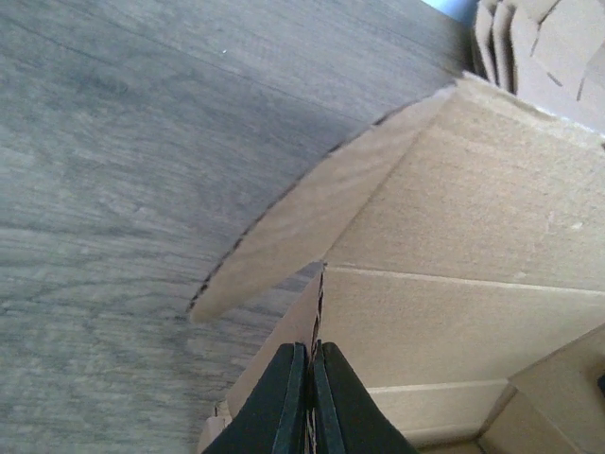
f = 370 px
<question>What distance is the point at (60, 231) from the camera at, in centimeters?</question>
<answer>17.8</answer>
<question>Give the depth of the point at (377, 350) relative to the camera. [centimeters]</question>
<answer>14.9</answer>
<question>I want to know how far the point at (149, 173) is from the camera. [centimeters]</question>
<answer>20.8</answer>
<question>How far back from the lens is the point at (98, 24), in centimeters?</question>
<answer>23.0</answer>
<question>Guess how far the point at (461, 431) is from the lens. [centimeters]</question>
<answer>22.8</answer>
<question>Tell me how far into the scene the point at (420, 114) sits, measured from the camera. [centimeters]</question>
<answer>7.5</answer>
